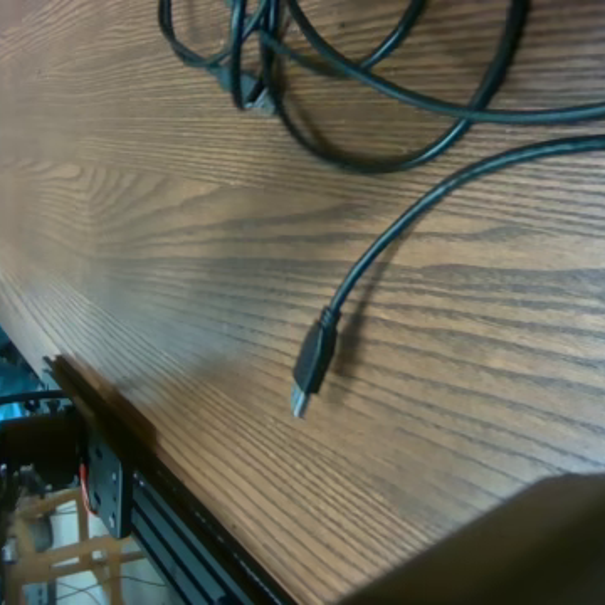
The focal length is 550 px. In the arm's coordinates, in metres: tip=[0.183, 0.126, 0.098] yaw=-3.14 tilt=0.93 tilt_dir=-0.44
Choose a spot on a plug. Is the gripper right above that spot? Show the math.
Plug: at (318, 345)
Going straight down, the gripper lands at: (568, 398)
Offset right in the image: about -0.103 m
Offset up in the image: about 0.004 m
Image right, in the arm's axes = (cos(yaw), sin(yaw)) = (cos(-3.14), sin(-3.14)) = (-1.000, -0.002)
Image up, in the arm's axes = (-sin(yaw), cos(yaw)) = (0.002, -1.000)
Move = offset right * image right + offset up * image up = -0.103 * (-1.000, -0.002) + 0.004 * (0.002, -1.000) = (0.103, -0.004) m
Target = tip + move = (0.183, 0.126) + (0.103, -0.004) = (0.286, 0.122) m
Distance to move = sqrt(0.103^2 + (-0.004)^2) = 0.103 m
Lined up (within 0.02 m)? 0.103 >= 0.02, so no
